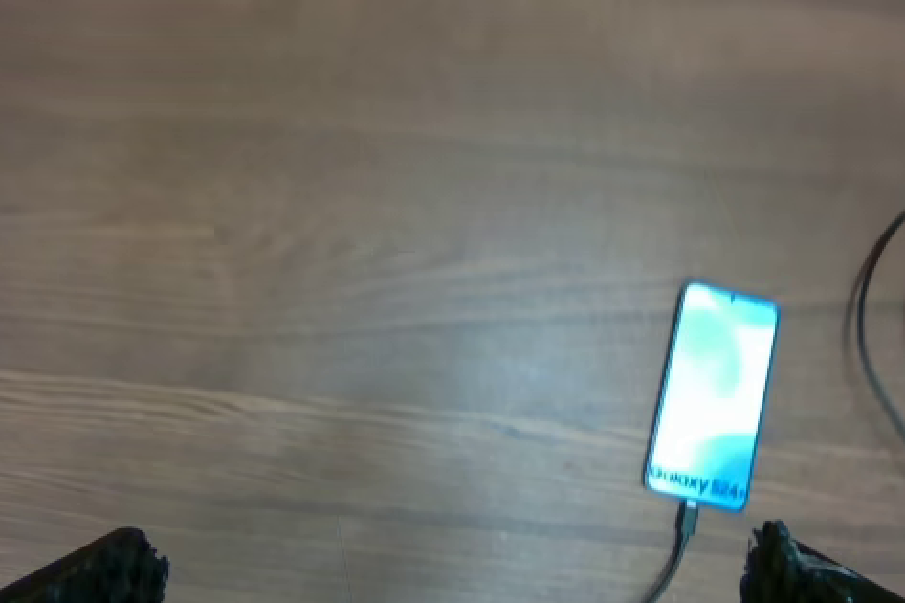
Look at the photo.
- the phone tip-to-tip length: 6.2 in
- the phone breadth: 3.0 in
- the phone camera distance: 18.3 in
